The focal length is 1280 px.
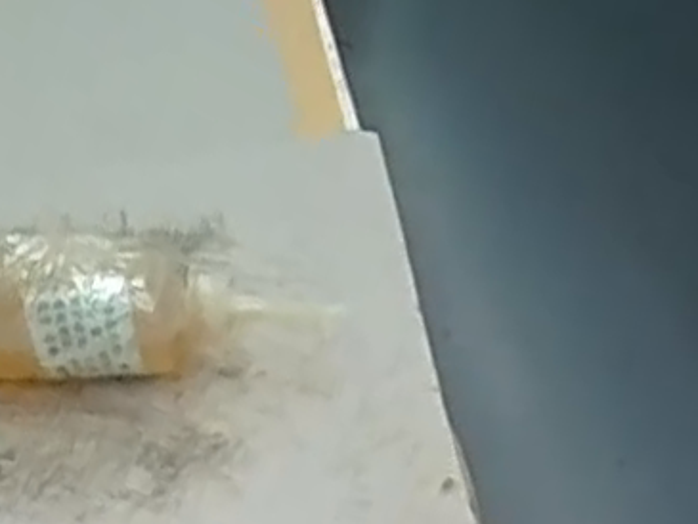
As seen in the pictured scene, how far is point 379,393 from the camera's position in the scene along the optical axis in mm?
536

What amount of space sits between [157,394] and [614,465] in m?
0.926

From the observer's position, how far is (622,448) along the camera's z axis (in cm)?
137.4

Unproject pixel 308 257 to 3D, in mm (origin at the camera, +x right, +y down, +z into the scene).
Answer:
(-20, -2, 615)

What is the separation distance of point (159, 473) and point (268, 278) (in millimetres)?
134

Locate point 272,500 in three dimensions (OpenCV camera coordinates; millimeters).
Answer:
(-30, 93, 493)

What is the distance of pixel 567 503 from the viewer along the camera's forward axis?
1374 millimetres

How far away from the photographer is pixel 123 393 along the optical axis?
0.542 meters

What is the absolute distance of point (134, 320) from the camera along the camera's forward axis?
521 millimetres

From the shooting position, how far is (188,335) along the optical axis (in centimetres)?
53.9

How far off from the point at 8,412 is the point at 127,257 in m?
0.085

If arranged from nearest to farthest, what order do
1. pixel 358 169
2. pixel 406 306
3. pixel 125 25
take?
pixel 406 306 < pixel 358 169 < pixel 125 25

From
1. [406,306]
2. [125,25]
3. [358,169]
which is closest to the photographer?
[406,306]

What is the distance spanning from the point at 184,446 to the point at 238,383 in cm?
4.6

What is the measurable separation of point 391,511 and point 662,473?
0.957 meters

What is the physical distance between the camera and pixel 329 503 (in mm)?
490

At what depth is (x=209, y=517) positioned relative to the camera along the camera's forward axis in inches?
19.14

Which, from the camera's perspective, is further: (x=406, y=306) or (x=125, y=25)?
(x=125, y=25)

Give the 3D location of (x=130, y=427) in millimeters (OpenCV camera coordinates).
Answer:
(-92, 70, 530)

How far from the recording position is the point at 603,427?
1372mm

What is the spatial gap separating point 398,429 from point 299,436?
0.041 metres
